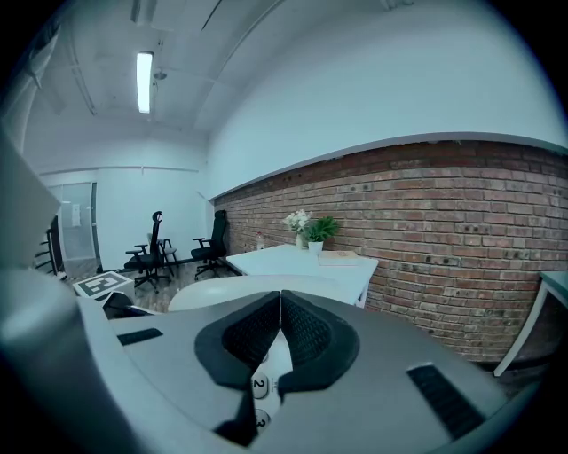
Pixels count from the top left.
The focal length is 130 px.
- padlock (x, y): No padlock in this image.
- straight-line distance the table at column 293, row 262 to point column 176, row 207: 288.9 cm.
